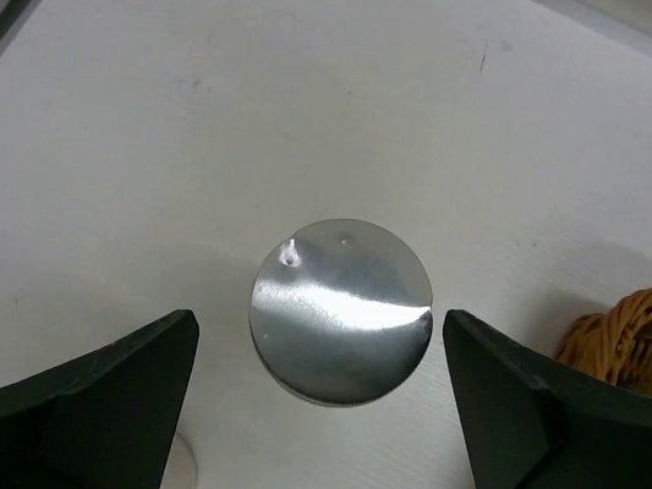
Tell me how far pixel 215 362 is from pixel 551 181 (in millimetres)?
247

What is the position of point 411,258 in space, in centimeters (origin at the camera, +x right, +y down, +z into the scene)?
(2.7, 0.4, 14.8)

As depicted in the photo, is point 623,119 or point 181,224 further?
point 623,119

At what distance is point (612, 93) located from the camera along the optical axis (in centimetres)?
33.8

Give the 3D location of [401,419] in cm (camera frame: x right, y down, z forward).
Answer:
(4.5, 10.5, 27.8)

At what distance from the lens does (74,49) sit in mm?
328

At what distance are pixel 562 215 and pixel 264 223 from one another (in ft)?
0.641

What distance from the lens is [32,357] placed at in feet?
0.912

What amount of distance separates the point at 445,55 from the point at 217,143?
0.171m

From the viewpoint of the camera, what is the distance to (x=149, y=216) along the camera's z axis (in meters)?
0.302

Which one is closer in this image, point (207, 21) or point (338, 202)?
point (338, 202)

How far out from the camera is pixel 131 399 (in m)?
0.102

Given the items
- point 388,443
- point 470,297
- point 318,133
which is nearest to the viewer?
point 388,443

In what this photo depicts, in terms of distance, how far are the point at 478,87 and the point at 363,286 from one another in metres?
0.244

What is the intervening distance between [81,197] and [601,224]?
1.108 feet

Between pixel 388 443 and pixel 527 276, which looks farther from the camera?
pixel 527 276

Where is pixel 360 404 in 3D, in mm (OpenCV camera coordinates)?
(10, 48, 140)

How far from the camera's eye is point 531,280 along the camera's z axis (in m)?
0.302

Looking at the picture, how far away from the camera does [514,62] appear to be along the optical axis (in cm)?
34.0

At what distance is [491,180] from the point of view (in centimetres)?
31.7

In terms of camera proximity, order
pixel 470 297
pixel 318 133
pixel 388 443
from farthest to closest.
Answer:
1. pixel 318 133
2. pixel 470 297
3. pixel 388 443

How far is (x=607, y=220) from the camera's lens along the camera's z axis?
1.031 feet

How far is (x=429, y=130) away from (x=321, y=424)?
0.203m
